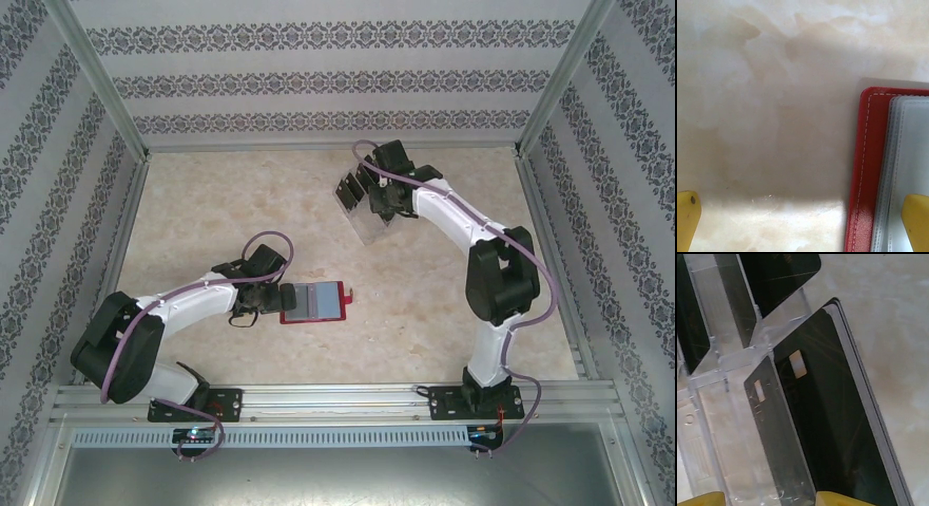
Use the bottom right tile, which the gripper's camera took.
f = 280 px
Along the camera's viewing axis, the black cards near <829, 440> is 4.5 inches out.
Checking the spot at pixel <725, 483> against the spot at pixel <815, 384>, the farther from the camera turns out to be the spot at pixel <725, 483>.
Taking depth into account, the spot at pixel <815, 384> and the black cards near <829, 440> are 0.9 inches apart.
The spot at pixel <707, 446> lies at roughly 8.0 inches from the camera.
